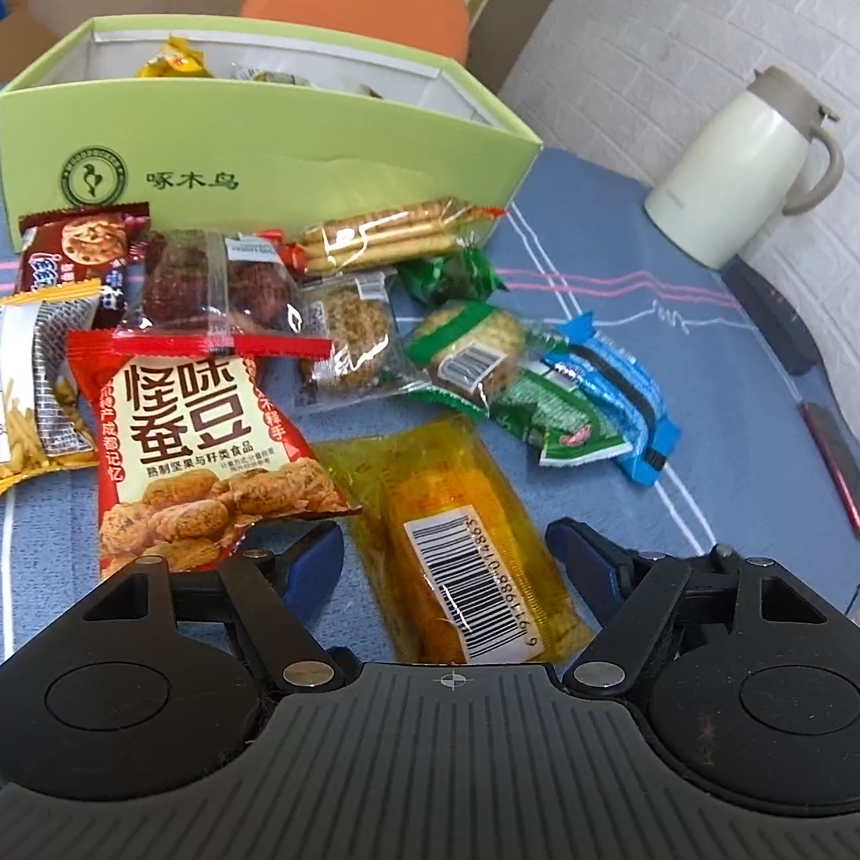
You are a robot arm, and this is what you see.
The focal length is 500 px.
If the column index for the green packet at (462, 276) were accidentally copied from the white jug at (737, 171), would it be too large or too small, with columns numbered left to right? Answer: too large
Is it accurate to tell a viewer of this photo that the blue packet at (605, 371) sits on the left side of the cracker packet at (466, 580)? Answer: no
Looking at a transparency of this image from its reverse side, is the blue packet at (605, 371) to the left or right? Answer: left
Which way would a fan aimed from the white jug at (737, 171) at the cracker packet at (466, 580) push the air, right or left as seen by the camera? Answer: left
